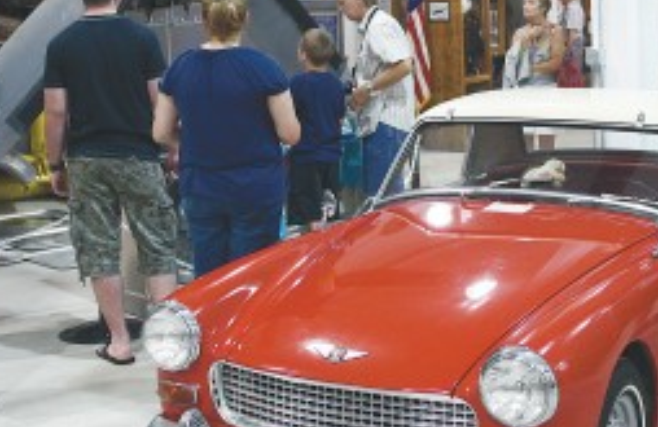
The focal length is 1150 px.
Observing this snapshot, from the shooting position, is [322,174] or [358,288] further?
[322,174]

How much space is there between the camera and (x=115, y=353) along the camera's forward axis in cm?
558

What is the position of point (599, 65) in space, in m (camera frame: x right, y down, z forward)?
(1.66, -0.90, 6.94)

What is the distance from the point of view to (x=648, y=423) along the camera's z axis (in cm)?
357

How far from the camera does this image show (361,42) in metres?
7.12

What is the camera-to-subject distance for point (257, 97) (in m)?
4.73

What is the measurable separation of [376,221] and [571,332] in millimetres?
1258

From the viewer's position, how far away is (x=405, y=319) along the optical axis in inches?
132

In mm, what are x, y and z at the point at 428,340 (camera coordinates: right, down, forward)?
(280, 352, 3229)

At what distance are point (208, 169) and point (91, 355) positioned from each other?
4.77 feet

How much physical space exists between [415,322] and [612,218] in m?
1.00

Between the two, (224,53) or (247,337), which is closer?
(247,337)

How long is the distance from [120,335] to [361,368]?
2632 mm

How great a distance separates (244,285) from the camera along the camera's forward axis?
12.6ft

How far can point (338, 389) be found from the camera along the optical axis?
127 inches

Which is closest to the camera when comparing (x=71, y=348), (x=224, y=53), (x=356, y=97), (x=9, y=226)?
(x=224, y=53)

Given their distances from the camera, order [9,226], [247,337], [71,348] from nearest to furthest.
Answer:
[247,337]
[71,348]
[9,226]

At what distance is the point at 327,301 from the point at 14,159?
246 inches

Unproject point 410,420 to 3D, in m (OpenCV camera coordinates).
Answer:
(0.22, 0.56, 3.15)

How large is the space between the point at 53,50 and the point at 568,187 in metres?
2.39

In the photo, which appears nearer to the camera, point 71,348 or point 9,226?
point 71,348

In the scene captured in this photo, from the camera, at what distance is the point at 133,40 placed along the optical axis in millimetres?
5152

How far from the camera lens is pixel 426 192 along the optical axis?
14.4ft
